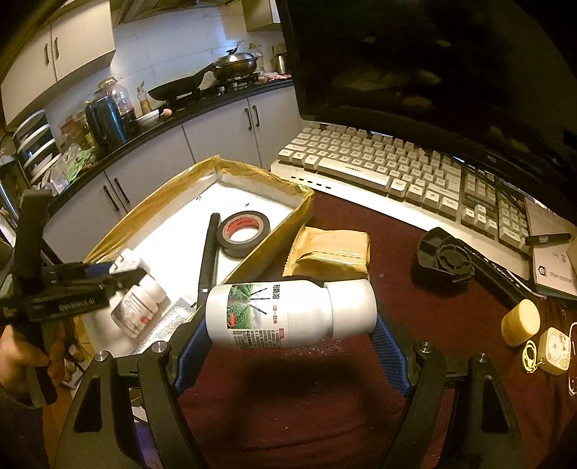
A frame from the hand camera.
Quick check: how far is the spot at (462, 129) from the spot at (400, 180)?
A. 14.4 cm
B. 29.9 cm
A.
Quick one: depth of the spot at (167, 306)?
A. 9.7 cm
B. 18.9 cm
B.
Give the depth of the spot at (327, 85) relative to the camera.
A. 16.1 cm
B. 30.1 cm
B.
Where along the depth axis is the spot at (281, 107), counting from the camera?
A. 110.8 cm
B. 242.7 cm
A.
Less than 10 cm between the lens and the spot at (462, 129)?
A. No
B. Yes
A.
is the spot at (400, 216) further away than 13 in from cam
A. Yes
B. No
B.
